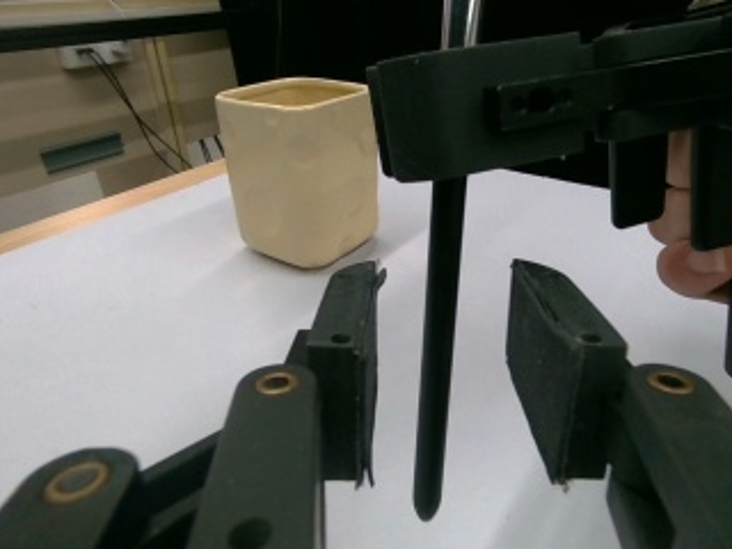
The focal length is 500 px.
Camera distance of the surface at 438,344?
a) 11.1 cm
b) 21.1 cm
a
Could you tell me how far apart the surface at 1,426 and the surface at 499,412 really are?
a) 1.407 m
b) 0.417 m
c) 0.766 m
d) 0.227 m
d
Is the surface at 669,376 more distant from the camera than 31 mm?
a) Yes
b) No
a
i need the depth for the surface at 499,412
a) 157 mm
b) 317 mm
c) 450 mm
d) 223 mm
d
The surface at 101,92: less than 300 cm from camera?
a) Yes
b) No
a
